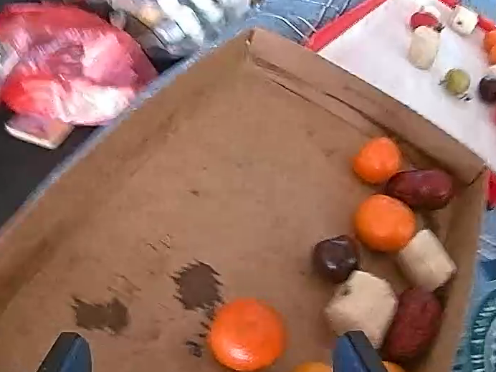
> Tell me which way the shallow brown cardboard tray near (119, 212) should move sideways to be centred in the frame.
right
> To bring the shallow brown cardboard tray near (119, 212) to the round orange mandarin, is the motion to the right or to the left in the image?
right
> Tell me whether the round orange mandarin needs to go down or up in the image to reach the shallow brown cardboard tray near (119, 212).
up
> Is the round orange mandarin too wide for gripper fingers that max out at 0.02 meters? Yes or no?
yes
